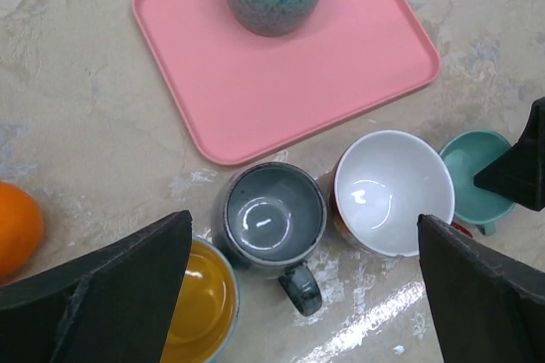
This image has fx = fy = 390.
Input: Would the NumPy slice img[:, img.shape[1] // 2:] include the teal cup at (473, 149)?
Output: yes
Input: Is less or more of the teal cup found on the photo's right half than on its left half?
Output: more
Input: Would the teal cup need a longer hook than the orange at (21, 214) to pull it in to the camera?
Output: yes
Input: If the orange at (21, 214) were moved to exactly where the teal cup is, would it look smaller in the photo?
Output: yes
